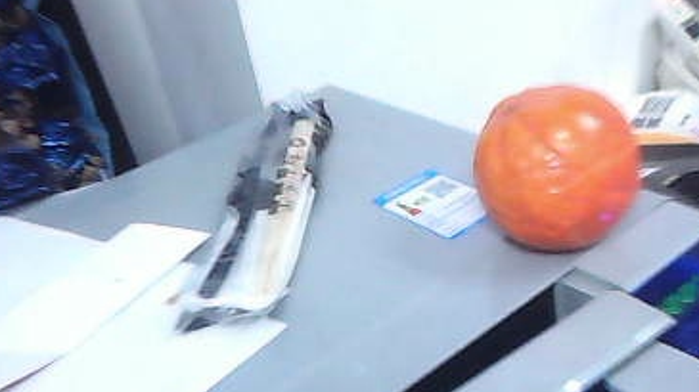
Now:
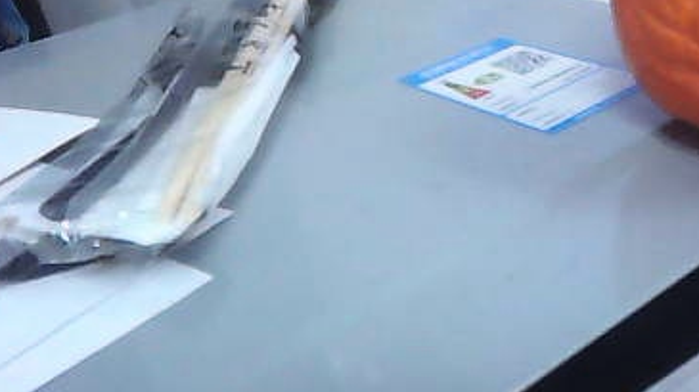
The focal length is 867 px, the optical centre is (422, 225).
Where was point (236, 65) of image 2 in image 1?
[283, 204]
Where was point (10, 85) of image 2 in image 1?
[139, 204]
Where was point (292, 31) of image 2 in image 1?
[308, 170]
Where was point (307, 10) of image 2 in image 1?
[315, 151]
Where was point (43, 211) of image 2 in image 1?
[199, 294]
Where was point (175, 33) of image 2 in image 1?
[240, 174]
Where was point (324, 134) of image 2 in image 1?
[332, 240]
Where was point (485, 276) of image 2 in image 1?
[413, 321]
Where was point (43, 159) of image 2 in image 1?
[183, 260]
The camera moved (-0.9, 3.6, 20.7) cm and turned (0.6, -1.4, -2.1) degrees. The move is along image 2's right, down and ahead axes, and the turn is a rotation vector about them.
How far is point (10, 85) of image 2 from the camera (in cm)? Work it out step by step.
Match in image 1: (139, 204)
Lens distortion: small
Without the rotation = (139, 204) rotated by (-0.6, 1.4, 2.1) degrees = (163, 203)
Parallax in x = 163 - 10 = 153 px
Pixels from centre = 163 - 422 = -259 px
Depth = (focal length * move right - pixels from centre * move ahead) / parallax = (867 * (-0.9) - (-259) * 20.7) / 153 = (-780.3 - (-5361.3)) / 153 = 4581 / 153 = 29.9 cm
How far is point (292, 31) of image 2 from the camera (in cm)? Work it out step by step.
Match in image 1: (308, 170)
Lens distortion: small
Without the rotation = (308, 170) rotated by (-0.6, 1.4, 2.1) degrees = (331, 176)
Parallax in y = 176 - 31 = 145 px
Pixels from centre = 176 - 225 = -49 px
Depth = (focal length * move down - pixels from centre * move ahead) / parallax = (867 * 3.6 - (-49) * 20.7) / 145 = (3121.2 - (-1014.3)) / 145 = 4135.5 / 145 = 28.5 cm
